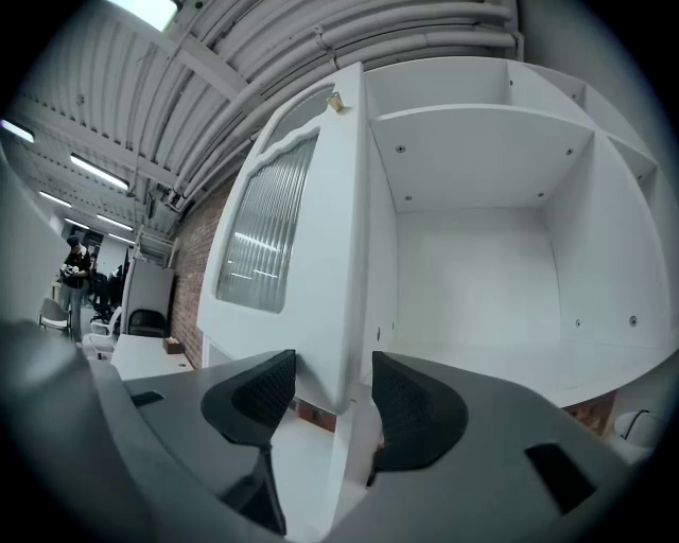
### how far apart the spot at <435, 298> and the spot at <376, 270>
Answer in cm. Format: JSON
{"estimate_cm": 22.1}

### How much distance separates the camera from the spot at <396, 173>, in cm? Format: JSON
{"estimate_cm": 25.0}

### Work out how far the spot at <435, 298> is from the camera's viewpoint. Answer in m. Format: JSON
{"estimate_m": 0.290}

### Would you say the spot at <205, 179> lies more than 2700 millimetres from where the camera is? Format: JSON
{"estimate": false}

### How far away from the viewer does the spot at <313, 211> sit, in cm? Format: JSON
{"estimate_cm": 13.9}

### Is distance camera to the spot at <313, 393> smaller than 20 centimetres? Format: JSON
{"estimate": true}

